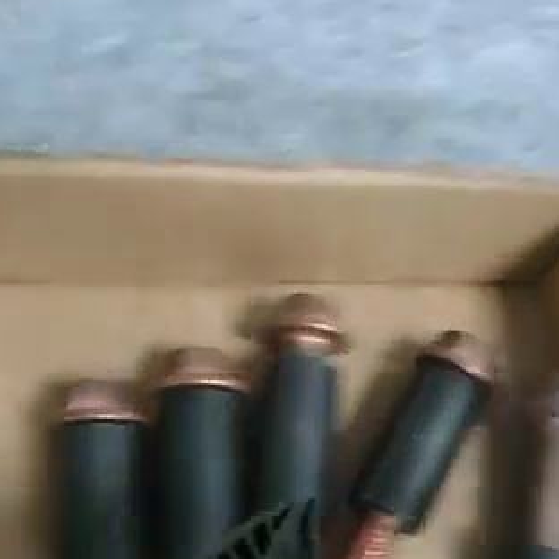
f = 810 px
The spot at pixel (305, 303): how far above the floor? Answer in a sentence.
Measured up from the floor, the spot at pixel (305, 303) is at 1.6 cm.
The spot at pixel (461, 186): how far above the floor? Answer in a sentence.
Measured up from the floor, the spot at pixel (461, 186) is at 4.2 cm.
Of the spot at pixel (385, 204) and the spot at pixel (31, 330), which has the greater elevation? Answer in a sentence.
The one that's higher is the spot at pixel (385, 204).
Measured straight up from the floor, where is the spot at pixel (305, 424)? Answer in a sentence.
The spot at pixel (305, 424) is 1.9 cm above the floor.
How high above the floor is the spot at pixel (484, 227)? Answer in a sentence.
Relative to the floor, the height of the spot at pixel (484, 227) is 2.8 cm.
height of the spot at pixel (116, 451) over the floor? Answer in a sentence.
The spot at pixel (116, 451) is 1.9 cm above the floor.
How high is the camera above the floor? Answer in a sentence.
The camera is 18.0 cm above the floor.
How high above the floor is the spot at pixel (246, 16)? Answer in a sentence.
The spot at pixel (246, 16) is 0.0 cm above the floor.
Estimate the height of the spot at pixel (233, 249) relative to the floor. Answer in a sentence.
Measured up from the floor, the spot at pixel (233, 249) is at 1.9 cm.
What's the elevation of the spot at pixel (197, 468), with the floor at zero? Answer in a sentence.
Measured up from the floor, the spot at pixel (197, 468) is at 1.9 cm.
